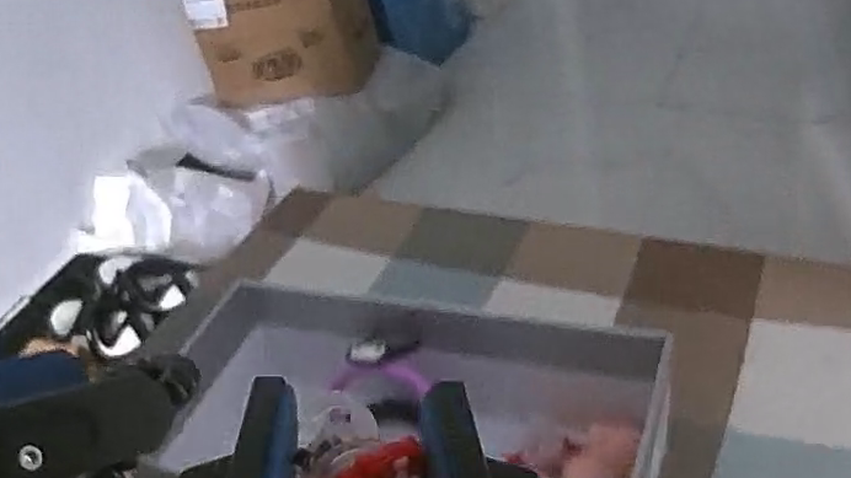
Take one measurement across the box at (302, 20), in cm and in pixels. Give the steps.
True span ≈ 28.8 cm
Opposite edges: (199, 45), (368, 5)
Apparent span = √((368 − 199)² + (45 − 5)²) = 174 px
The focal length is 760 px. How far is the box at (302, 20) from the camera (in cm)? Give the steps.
Depth = focal length × true span / apparent span = 760 × 28.8 / 174 = 125.8 cm
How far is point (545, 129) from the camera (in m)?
1.23
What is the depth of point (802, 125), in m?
1.04
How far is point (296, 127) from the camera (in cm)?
118.3
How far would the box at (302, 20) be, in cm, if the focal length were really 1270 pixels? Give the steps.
Depth = focal length × true span / apparent span = 1270 × 28.8 / 174 = 210.2 cm
